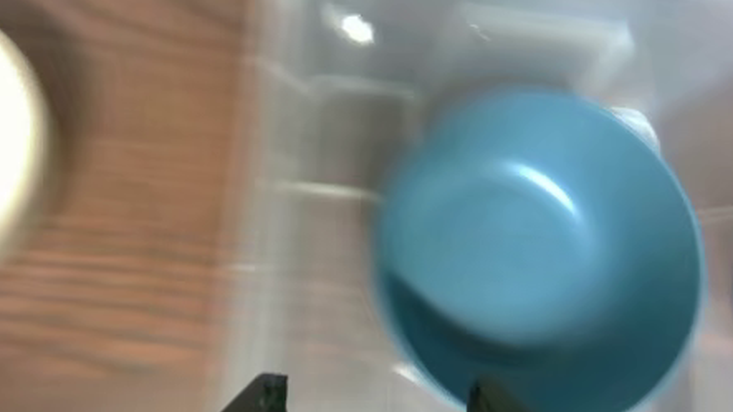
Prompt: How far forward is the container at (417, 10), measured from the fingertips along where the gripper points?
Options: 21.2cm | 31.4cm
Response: 21.2cm

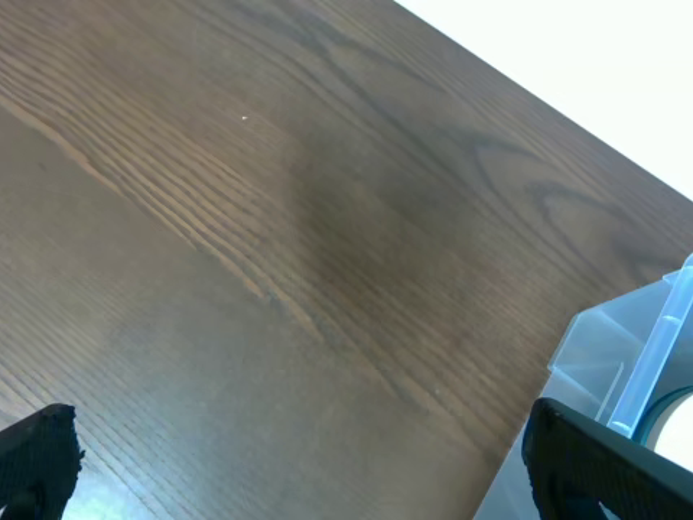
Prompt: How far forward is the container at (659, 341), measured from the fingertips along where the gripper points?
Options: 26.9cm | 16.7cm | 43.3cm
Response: 16.7cm

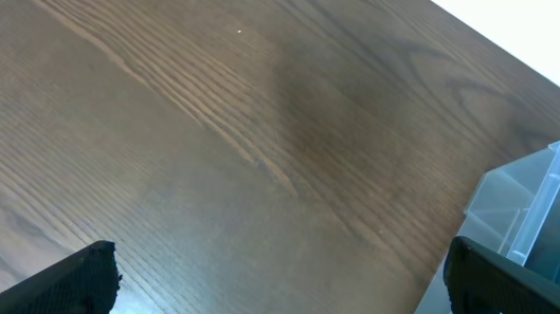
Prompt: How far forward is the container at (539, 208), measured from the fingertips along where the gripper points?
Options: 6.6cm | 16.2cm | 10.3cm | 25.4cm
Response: 16.2cm

